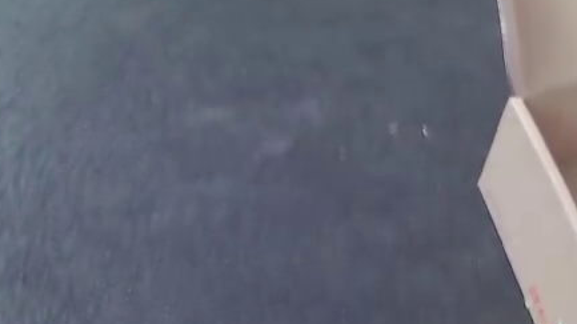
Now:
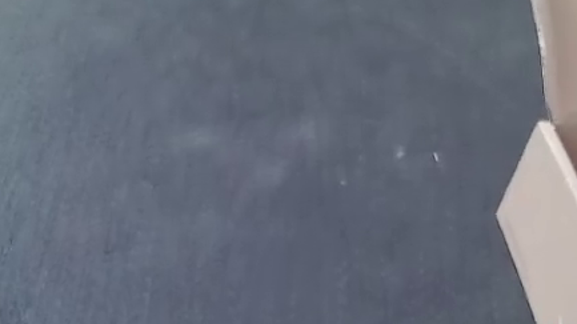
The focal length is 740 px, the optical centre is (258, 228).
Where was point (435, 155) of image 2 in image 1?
[424, 131]
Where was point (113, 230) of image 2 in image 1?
[136, 194]
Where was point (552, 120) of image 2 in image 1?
[519, 96]
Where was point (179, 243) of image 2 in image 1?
[195, 205]
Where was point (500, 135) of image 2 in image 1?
[482, 111]
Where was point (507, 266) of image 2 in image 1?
[489, 225]
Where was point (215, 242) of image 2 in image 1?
[228, 204]
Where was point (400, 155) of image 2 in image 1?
[393, 130]
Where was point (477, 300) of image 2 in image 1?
[462, 255]
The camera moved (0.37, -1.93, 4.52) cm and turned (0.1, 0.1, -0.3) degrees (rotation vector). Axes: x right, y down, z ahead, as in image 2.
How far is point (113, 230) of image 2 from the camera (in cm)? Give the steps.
In image 1: (136, 194)
Lens distortion: small
Corrected for the turn = (136, 194) rotated by (-0.1, -0.1, 0.3) degrees = (135, 195)
Disparity in y = 195 - 230 = -35 px
Pixels from centre = 195 - 228 = -33 px
Depth = (focal length * move down - pixels from centre * move ahead) / disparity = (740 * (-1.93) - (-33) * 4.52) / (-35) = (-1428.2 - (-149.16)) / (-35) = -1279.04 / (-35) = 36.5 cm
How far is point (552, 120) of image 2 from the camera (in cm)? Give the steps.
In image 1: (519, 96)
Lens distortion: too large to triangulate
Estimated depth ~ 28.5 cm
